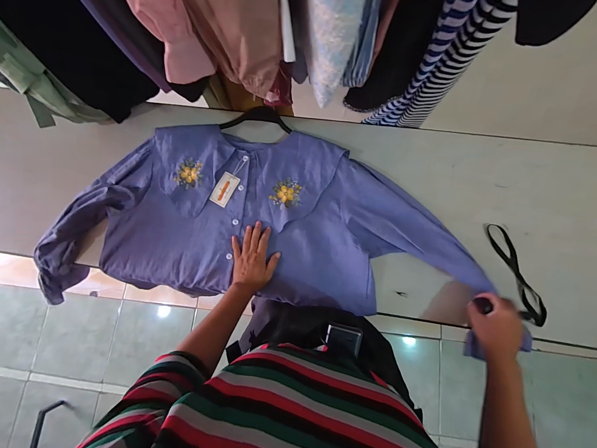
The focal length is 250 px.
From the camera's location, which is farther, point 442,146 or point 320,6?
point 442,146

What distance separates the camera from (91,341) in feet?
4.101

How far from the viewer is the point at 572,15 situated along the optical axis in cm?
21.7

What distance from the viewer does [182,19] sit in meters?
0.256

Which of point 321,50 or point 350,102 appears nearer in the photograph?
point 321,50

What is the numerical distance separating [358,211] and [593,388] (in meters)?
1.455

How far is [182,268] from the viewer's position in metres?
0.590

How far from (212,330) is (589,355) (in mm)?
1655

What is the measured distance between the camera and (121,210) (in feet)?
1.990

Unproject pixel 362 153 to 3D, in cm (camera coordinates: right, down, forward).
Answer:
(16.4, -18.0, 64.1)

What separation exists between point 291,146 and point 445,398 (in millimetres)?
1332

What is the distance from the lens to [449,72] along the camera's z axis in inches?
16.05

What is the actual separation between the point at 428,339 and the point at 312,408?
1231 mm

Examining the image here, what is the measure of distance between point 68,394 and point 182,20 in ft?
5.908

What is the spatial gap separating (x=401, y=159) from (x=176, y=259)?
0.599 metres

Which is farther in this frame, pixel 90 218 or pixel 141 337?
pixel 141 337

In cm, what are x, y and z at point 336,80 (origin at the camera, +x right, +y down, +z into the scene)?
(4.1, -15.3, 26.9)

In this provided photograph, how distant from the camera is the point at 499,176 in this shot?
1.927 ft

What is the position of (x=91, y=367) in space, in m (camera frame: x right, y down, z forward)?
(-1.017, 0.706, 1.244)

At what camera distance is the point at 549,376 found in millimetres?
1162

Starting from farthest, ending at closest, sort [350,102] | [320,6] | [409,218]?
[409,218], [350,102], [320,6]

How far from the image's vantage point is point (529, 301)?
1.751 ft

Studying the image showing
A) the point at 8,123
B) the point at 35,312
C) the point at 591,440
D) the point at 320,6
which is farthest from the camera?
the point at 35,312
